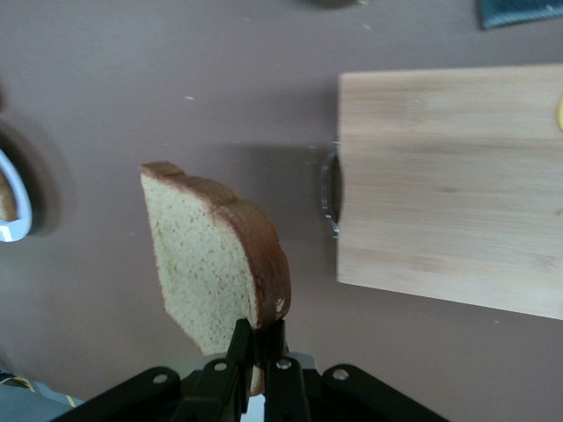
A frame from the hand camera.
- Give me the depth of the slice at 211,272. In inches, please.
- 6.5 in
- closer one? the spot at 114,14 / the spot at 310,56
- the spot at 310,56
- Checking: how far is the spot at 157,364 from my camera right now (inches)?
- 26.4 in
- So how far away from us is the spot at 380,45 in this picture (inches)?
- 11.8 in
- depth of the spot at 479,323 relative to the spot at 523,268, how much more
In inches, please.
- 2.0 in
